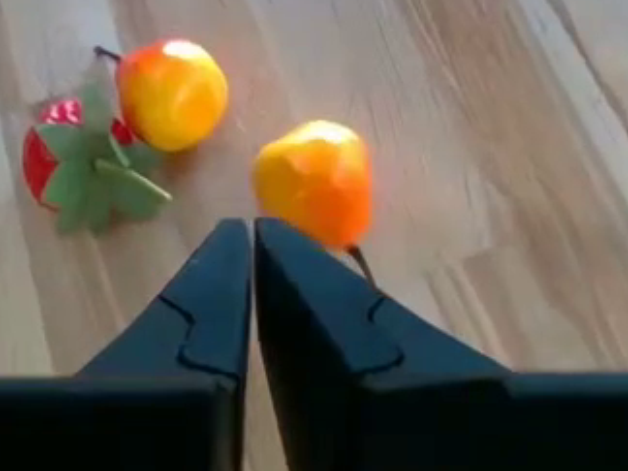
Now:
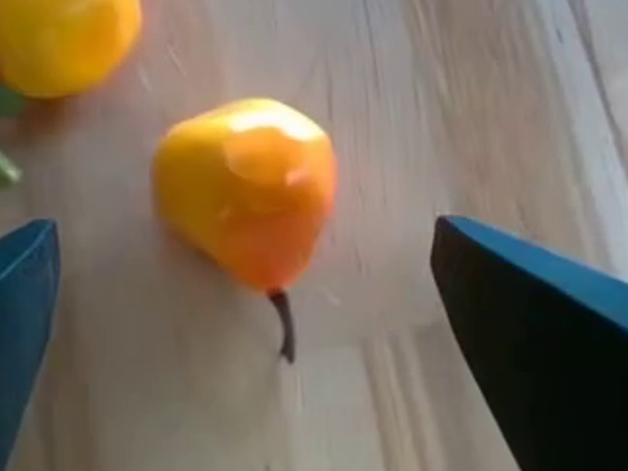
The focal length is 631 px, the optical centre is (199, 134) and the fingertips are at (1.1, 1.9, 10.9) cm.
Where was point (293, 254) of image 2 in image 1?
[353, 220]
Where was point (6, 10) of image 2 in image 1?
[145, 102]
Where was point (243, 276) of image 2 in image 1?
[326, 240]
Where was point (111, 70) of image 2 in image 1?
[216, 124]
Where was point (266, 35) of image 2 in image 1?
[315, 78]
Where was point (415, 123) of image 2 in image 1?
[437, 114]
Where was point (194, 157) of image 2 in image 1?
[275, 167]
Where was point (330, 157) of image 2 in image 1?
[363, 150]
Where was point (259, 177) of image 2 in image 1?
[317, 171]
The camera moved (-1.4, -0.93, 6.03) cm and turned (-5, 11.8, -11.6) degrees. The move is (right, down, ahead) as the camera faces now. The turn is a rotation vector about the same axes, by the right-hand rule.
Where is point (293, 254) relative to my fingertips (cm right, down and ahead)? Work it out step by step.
Match in image 1: (353, 220)
Lens distortion: small
Corrected for the turn = (353, 220) rotated by (5, -11.8, 11.6) degrees = (206, 178)
Parallax in x = 206 - 293 = -87 px
Pixels from centre = 206 - 199 = 7 px
Depth = (focal length * move right - pixels from centre * move ahead) / parallax = (631 * (-1.4) - 7 * 6.03) / (-87) = (-883.4 - 42.21) / (-87) = -925.61 / (-87) = 10.6 cm
Right of the camera = (x - centre x) * depth / focal length = (293 - 199) * 10.6 / 631 = 1.6 cm
Down from the camera = (y - centre y) * depth / focal length = (254 - 134) * 10.6 / 631 = 2.0 cm
From the fingertips = (right, down, depth) - fingertips = (1.6, 2.0, 10.6) - (1.1, 1.9, 10.9) = (0.5, 0.1, -0.3) cm
Between the fingers? yes
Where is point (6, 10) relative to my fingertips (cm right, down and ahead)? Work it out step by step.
Match in image 1: (145, 102)
Lens distortion: small
Corrected for the turn = (145, 102) rotated by (5, -11.8, 11.6) degrees = (23, 20)
Parallax in x = 23 - 6 = 17 px
Pixels from centre = 23 - 199 = -176 px
Depth = (focal length * move right - pixels from centre * move ahead) / parallax = (631 * (-1.4) - (-176) * 6.03) / 17 = (-883.4 - (-1061.28)) / 17 = 177.88 / 17 = 10.5 cm
Right of the camera = (x - centre x) * depth / focal length = (6 - 199) * 10.5 / 631 = -3.2 cm
Down from the camera = (y - centre y) * depth / focal length = (10 - 134) * 10.5 / 631 = -2.1 cm
From the fingertips = (right, down, depth) - fingertips = (-3.2, -2.1, 10.5) - (1.1, 1.9, 10.9) = (-4.3, -4.0, -0.4) cm
Between the fingers? no
